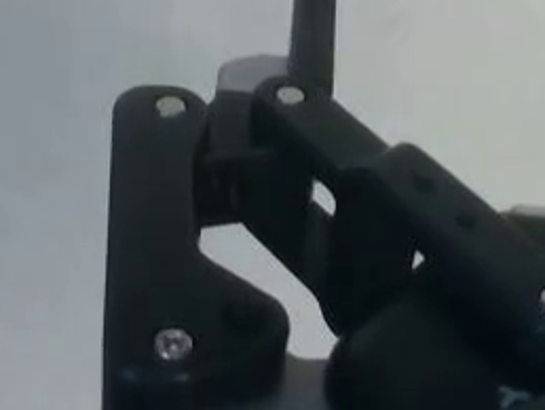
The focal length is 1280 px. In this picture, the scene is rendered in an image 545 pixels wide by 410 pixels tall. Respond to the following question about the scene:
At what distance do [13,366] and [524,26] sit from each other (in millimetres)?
302

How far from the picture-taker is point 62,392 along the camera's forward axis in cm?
65.0

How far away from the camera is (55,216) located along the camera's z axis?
57.4cm

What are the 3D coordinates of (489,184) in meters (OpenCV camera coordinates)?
(0.094, -0.009, 0.555)

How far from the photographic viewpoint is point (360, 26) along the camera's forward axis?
0.50 meters

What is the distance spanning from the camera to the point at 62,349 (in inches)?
24.82

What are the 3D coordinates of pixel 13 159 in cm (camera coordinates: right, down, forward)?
(-10.8, -1.9, 55.3)

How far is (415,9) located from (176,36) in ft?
0.31

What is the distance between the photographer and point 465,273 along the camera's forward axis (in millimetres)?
140

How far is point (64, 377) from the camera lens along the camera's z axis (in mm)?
643

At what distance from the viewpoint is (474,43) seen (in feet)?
1.67

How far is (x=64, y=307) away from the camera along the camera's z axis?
24.04 inches

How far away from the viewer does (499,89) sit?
52.3 cm

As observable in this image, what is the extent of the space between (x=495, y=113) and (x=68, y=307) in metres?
0.22

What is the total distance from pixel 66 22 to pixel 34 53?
2.0cm

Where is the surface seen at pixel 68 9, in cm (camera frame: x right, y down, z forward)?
(-7.8, -7.5, 50.3)

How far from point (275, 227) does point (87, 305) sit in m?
0.44
